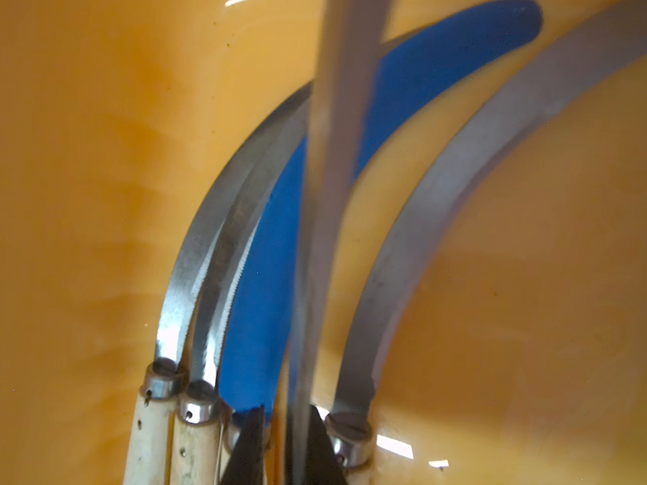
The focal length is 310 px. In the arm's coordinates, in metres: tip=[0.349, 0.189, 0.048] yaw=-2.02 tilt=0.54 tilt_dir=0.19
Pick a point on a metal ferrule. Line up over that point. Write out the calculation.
Metal ferrule: pixel (349, 430)
Where the gripper would land: (314, 381)
Offset right in the image ≈ 0.016 m
Offset up in the image ≈ -0.009 m
Image right, in the arm's axes = (cos(yaw), sin(yaw)) = (cos(-2.02), sin(-2.02)) = (-0.434, -0.901)
Image up, in the arm's axes = (-sin(yaw), cos(yaw)) = (0.901, -0.434)
Move = offset right × image right + offset up × image up = 0.016 × (-0.434, -0.901) + (-0.009) × (0.901, -0.434) = (-0.015, -0.011) m
Target = tip + move = (0.349, 0.189) + (-0.015, -0.011) = (0.334, 0.178) m
Length of the move = √((-0.015)² + (-0.011)²) = 0.019 m
Lined up before the move (within 0.02 m)? 0.019 < 0.02, so yes
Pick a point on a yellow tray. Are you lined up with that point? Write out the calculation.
Yellow tray: pixel (580, 308)
Where the gripper would land: (314, 381)
Offset right in the image ≈ 0.083 m
Offset up in the image ≈ 0.033 m
Image right, in the arm's axes = (cos(yaw), sin(yaw)) = (cos(-2.02), sin(-2.02)) = (-0.434, -0.901)
Image up, in the arm's axes = (-sin(yaw), cos(yaw)) = (0.901, -0.434)
Move = offset right × image right + offset up × image up = 0.083 × (-0.434, -0.901) + 0.033 × (0.901, -0.434) = (-0.006, -0.089) m
Target = tip + move = (0.349, 0.189) + (-0.006, -0.089) = (0.343, 0.100) m
Length of the move = √((-0.006)² + (-0.089)²) = 0.089 m
Lined up (within 0.02 m)? 0.089 ≥ 0.02, so no
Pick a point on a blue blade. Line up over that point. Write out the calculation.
Blue blade: pixel (474, 36)
Where the gripper would land: (314, 381)
Offset right in the image ≈ 0.051 m
Offset up in the image ≈ 0.111 m
Image right, in the arm's axes = (cos(yaw), sin(yaw)) = (cos(-2.02), sin(-2.02)) = (-0.434, -0.901)
Image up, in the arm's axes = (-sin(yaw), cos(yaw)) = (0.901, -0.434)
Move = offset right × image right + offset up × image up = 0.051 × (-0.434, -0.901) + 0.111 × (0.901, -0.434) = (0.078, -0.094) m
Target = tip + move = (0.349, 0.189) + (0.078, -0.094) = (0.427, 0.095) m
Length of the move = √(0.078² + (-0.094)²) = 0.122 m
Lined up before the move (within 0.02 m)? 0.122 ≥ 0.02, so no
